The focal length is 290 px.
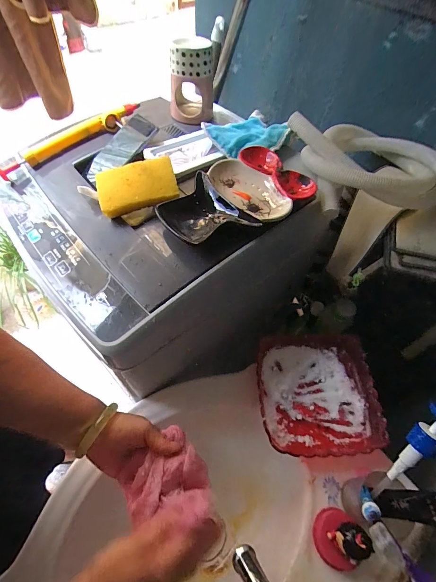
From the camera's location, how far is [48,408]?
1.147 ft

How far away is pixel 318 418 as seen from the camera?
521mm

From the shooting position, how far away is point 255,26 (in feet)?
2.47

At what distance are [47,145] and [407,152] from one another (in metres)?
0.72

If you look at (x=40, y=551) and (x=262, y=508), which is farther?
(x=262, y=508)

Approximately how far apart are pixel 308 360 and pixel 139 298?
359 mm

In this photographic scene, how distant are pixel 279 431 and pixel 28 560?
1.338 feet

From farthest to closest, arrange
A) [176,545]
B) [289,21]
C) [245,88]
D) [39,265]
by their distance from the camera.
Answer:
1. [245,88]
2. [289,21]
3. [39,265]
4. [176,545]

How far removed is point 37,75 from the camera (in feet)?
3.28

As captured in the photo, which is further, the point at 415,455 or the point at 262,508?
the point at 262,508

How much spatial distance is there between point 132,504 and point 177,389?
0.20 m

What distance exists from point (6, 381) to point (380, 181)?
56.7 cm

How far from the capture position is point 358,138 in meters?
0.60

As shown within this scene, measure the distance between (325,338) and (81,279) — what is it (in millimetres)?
458

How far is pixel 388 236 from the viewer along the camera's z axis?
1.709 feet

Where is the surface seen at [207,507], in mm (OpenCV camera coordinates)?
(-13, 258, 345)

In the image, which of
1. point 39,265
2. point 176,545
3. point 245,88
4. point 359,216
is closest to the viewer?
point 176,545

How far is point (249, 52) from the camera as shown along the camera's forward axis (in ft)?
2.69

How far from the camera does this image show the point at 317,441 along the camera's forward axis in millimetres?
486

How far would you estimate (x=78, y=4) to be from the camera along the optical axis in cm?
88.2

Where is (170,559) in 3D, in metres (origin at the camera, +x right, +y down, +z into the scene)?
(-0.050, 0.281, 0.302)

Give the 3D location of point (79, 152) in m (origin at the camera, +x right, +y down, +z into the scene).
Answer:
(-0.288, -0.288, 0.602)

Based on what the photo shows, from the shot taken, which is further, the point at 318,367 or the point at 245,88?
the point at 245,88
